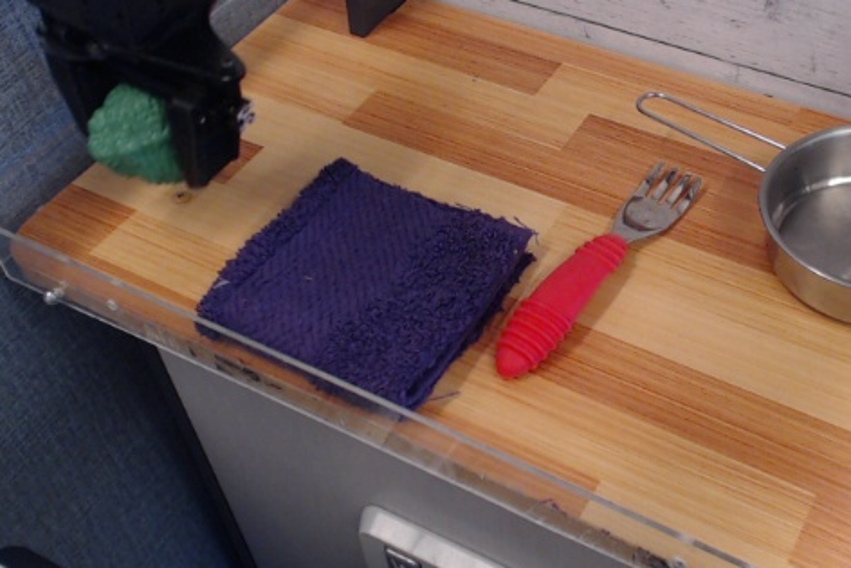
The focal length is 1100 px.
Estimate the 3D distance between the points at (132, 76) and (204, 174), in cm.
4.7
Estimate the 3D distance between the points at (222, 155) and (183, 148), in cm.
2.5
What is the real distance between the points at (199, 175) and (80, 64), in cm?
6.4
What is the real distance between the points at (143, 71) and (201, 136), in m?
0.037
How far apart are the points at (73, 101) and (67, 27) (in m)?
0.033
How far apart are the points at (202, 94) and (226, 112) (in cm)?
1.1
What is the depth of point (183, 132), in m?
0.433
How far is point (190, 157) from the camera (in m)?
0.444
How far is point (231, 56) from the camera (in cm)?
42.0
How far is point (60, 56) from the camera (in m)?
0.438
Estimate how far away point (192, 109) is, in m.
0.421
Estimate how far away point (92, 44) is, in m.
0.445
